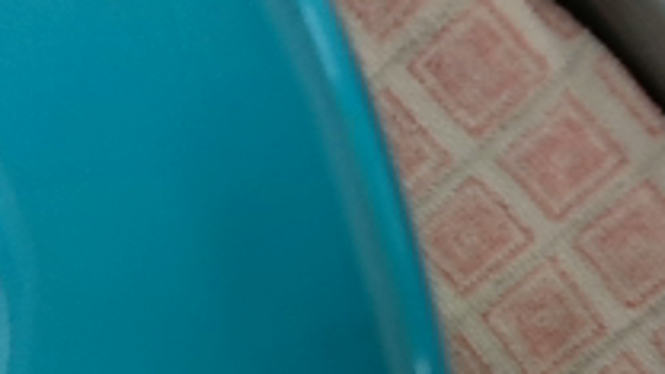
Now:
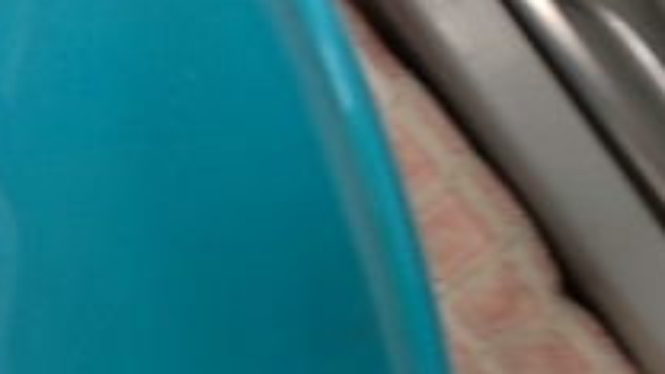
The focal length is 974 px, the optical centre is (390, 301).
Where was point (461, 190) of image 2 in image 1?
[661, 183]
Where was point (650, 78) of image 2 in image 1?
out of view
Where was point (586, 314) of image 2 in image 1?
out of view
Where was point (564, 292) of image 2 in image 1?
out of view
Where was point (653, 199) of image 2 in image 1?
out of view
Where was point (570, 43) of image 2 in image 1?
out of view
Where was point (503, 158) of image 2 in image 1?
out of view
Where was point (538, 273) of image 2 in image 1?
out of view
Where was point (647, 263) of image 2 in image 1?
out of view
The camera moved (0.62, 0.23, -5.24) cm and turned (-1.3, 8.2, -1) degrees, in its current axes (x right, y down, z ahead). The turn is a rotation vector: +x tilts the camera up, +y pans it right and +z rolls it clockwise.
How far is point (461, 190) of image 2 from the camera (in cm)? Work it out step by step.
Match in image 1: (661, 183)
Lens distortion: small
Without the rotation = (661, 183) rotated by (1.3, -8.2, 1) degrees = (518, 168)
Shift in x = 518 − 461 = 57 px
Pixels from centre = 518 − 390 = 128 px
Depth = (focal length × move right − pixels from centre × move ahead) / shift = (974 × 0.62 − 128 × (-5.24)) / 57 = (603.88 − (-670.72)) / 57 = 1274.6 / 57 = 22.4 cm
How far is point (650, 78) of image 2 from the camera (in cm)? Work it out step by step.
Match in image 1: out of view, so can't triangulate
Depth by eye ≈ 24.5 cm
